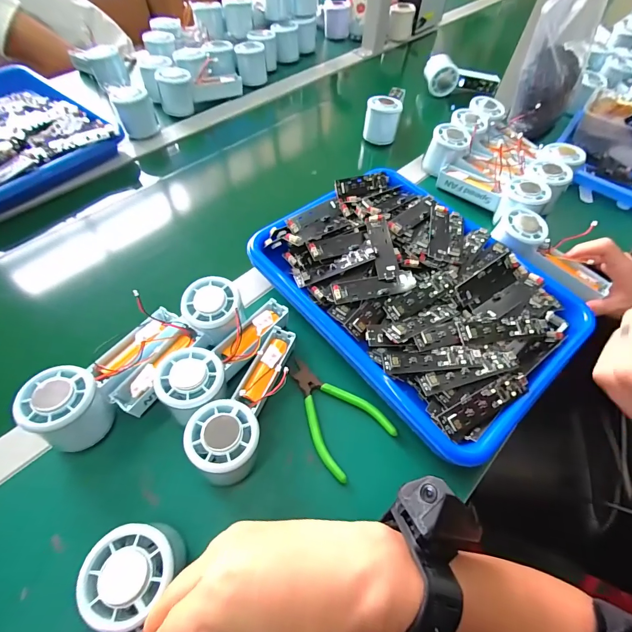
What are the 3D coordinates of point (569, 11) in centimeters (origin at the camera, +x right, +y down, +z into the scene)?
(41.7, -50.1, 57.7)

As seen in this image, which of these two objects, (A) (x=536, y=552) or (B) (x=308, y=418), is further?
(A) (x=536, y=552)

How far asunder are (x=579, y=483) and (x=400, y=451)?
256 mm

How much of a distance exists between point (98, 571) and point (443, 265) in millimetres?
400

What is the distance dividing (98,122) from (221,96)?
0.24 meters

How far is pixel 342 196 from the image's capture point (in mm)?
455

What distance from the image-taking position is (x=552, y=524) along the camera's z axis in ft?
1.35

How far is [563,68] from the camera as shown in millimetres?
566

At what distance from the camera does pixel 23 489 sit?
31.1 centimetres

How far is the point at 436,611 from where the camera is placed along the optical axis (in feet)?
0.65

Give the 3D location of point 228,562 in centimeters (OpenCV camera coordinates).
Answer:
(-4.6, 12.9, 18.4)

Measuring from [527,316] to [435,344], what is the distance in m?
0.11

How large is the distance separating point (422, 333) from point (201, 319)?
8.63 inches

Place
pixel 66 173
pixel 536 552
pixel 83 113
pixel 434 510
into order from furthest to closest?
1. pixel 83 113
2. pixel 66 173
3. pixel 536 552
4. pixel 434 510

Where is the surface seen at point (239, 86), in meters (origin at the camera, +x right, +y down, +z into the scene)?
(-0.146, -0.439, 0.673)

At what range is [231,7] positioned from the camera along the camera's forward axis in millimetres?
692

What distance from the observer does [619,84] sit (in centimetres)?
68.5

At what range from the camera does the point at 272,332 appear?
36.8cm

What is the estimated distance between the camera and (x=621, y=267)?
1.364 ft

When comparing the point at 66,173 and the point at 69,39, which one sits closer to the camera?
the point at 66,173

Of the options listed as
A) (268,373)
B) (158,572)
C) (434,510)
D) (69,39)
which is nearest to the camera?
(434,510)

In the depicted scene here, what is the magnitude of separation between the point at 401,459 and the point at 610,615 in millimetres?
171

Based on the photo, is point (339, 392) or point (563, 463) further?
point (563, 463)
